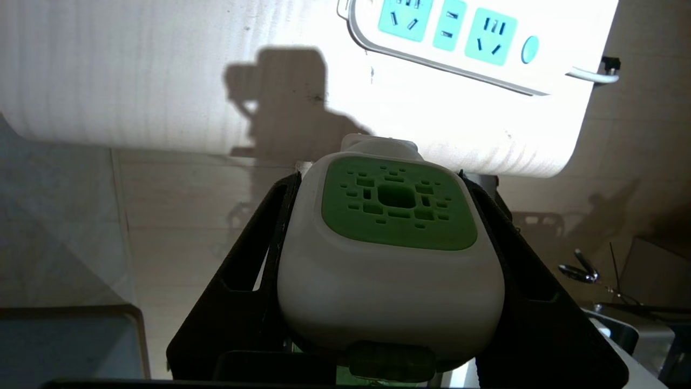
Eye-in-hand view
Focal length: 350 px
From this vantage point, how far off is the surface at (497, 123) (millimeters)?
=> 297
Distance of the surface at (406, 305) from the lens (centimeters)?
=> 6.9
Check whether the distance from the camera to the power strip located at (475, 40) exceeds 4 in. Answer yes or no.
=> yes
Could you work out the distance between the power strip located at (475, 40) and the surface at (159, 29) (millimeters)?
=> 223
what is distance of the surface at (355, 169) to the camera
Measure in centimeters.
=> 9.3
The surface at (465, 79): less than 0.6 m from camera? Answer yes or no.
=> yes
